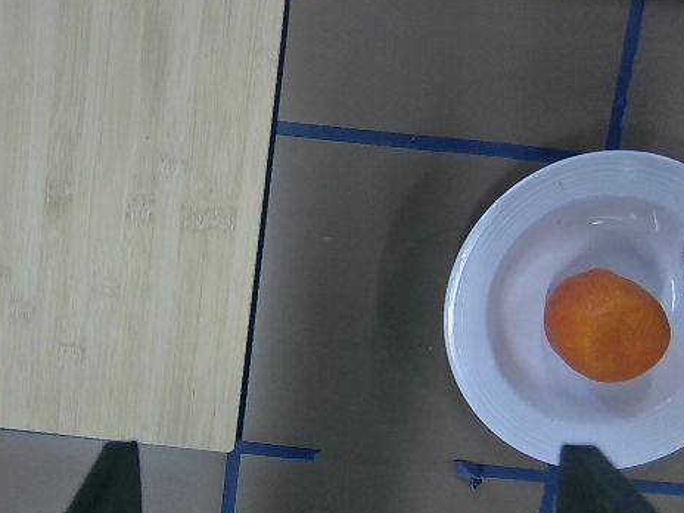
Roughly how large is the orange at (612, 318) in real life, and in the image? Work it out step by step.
Real span ≈ 6.6 cm
Endpoints: (567, 364), (642, 289)
Span in the image = √((642 − 567)² + (364 − 289)²) = 106 px
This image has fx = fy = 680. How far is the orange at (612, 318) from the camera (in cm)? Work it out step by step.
Depth = focal length × real span / span in the image = 680 × 6.6 / 106 = 42.3 cm
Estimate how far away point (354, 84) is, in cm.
47.2
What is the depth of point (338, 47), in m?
0.468
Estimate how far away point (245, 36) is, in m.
0.463
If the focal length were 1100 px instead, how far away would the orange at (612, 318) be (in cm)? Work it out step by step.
Depth = focal length × real span / span in the image = 1100 × 6.6 / 106 = 68.5 cm
